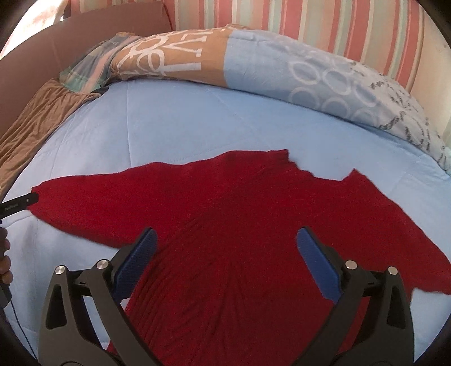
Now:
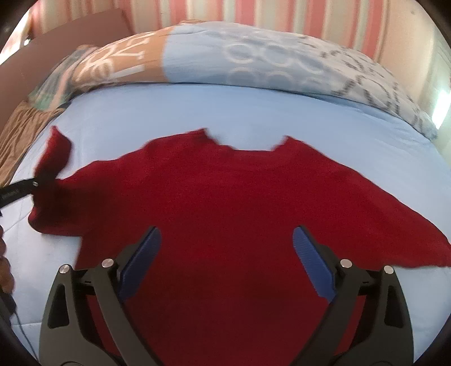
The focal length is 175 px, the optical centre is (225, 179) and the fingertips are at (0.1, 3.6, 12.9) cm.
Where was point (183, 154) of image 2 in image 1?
[265, 173]
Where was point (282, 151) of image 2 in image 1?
[352, 184]
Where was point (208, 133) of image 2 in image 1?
[289, 155]
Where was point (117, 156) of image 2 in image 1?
[184, 161]
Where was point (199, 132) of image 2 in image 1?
[281, 153]
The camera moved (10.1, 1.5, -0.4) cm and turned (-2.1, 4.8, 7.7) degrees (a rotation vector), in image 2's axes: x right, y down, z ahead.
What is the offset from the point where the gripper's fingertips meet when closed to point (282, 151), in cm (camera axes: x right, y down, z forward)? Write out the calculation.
Match in image 1: (352, 184)
Lens distortion: too large to triangulate
Depth: about 26.1 cm
Right of the camera: about 9.0 cm
Down from the camera: about -4.5 cm
From the fingertips = (right, down, depth) - fingertips = (9.0, -4.5, 26.1) - (0.1, 3.6, 12.9) = (8.9, -8.1, 13.2) cm
Between the fingers? no
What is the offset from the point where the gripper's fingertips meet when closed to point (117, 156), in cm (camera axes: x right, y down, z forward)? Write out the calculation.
Match in image 1: (184, 161)
Lens distortion: too large to triangulate
Depth: about 27.6 cm
Right of the camera: about -20.0 cm
Down from the camera: about -4.3 cm
From the fingertips = (right, down, depth) - fingertips = (-20.0, -4.3, 27.6) - (0.1, 3.6, 12.9) = (-20.1, -7.9, 14.7) cm
Between the fingers? no
